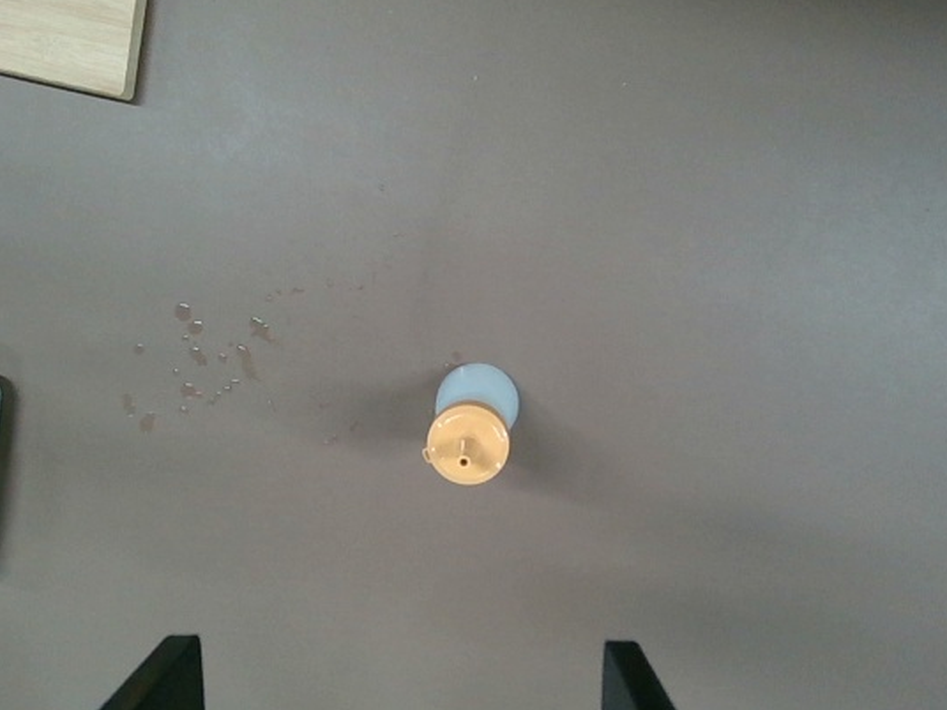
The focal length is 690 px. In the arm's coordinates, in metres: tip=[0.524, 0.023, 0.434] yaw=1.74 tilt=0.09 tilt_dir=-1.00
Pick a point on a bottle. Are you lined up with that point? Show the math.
Bottle: at (472, 428)
Going straight down, the gripper lands at: (466, 435)
Error right in the image ≈ 0.004 m
Error up in the image ≈ 0.003 m
Image right, in the arm's axes = (cos(yaw), sin(yaw)) = (cos(1.74), sin(1.74)) = (-0.168, 0.986)
Image up, in the arm's axes = (-sin(yaw), cos(yaw)) = (-0.986, -0.168)
Move = error right × image right + error up × image up = 0.004 × (-0.168, 0.986) + 0.003 × (-0.986, -0.168) = (-0.004, 0.003) m
Target = tip + move = (0.524, 0.023) + (-0.004, 0.003) = (0.520, 0.026) m
Length of the move = √((-0.004)² + 0.003²) = 0.005 m
Lined up (within 0.02 m)? 0.005 < 0.02, so yes
